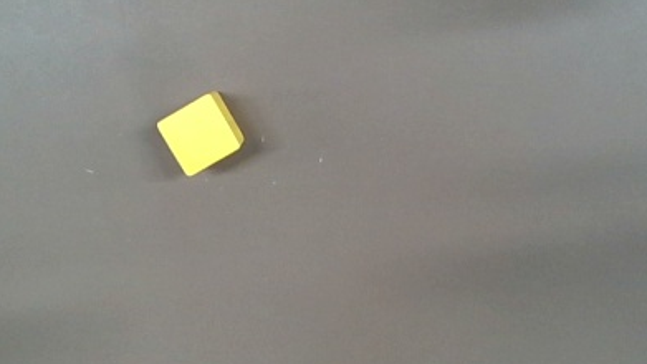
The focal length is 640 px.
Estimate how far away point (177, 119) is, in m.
0.49
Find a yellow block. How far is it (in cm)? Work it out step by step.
Location: (201, 133)
Opposite edges: (173, 150), (231, 116)
Size in pixels = sqrt((231 - 173)^2 + (150 - 116)^2) = 67 px
Real size ≈ 5.3 cm
Distance = focal length * real size / size in pixels = 640 * 5.3 / 67 = 50.6 cm
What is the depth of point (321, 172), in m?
0.56
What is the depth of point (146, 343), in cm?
58.4
